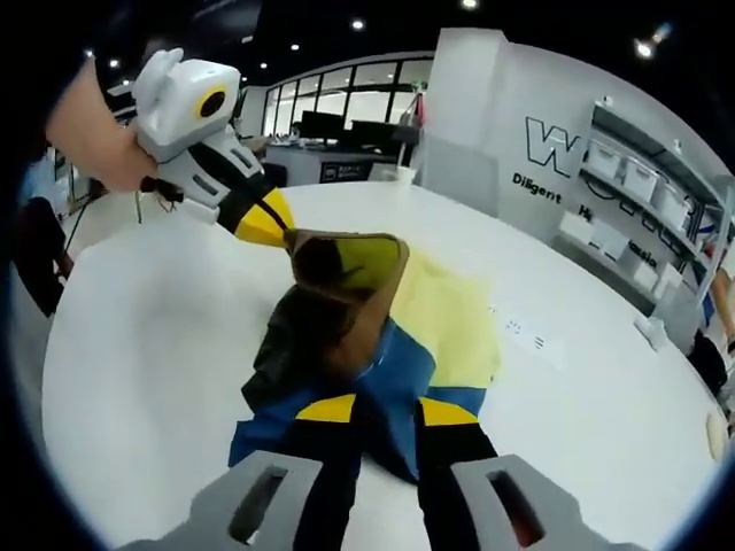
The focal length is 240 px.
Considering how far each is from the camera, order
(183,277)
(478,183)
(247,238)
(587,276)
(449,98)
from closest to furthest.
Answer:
1. (247,238)
2. (183,277)
3. (587,276)
4. (478,183)
5. (449,98)

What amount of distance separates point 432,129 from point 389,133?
2.065 feet

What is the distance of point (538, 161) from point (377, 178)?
1.605 m

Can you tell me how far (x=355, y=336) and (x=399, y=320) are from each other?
28mm

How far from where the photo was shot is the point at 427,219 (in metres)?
0.578

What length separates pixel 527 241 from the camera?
0.645 metres

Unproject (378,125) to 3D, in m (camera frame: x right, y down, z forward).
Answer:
(-0.041, -2.142, 2.717)

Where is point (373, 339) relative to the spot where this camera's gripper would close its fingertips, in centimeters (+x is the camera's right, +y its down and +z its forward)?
(-1.6, -2.5, 1.3)

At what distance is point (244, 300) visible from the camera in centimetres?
23.8

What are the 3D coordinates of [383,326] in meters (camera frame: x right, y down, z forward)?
(0.001, 0.024, 0.144)

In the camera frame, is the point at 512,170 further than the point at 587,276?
Yes

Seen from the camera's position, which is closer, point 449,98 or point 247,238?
point 247,238

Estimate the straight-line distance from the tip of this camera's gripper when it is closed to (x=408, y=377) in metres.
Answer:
0.010

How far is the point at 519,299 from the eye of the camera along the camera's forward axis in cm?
34.6

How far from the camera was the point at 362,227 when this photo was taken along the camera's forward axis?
1.492ft

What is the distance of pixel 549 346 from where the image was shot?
0.864ft

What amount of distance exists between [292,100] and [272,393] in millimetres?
6285

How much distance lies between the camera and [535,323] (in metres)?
0.300

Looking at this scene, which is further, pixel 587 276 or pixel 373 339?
pixel 587 276

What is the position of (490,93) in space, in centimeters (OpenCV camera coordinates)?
(105.7, -187.2, 161.1)

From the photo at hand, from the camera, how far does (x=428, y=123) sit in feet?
6.800

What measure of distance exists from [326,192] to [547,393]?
2.201 ft

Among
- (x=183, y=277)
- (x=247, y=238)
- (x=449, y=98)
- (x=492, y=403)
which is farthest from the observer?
(x=449, y=98)

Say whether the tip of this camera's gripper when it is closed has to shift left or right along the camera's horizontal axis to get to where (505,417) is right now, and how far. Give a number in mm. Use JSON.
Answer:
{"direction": "right", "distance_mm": 99}

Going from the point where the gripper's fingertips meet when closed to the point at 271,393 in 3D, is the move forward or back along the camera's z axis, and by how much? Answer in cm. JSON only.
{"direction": "forward", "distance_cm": 2.3}

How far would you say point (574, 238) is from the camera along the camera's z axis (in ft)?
4.411

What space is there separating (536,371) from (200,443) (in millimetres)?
326
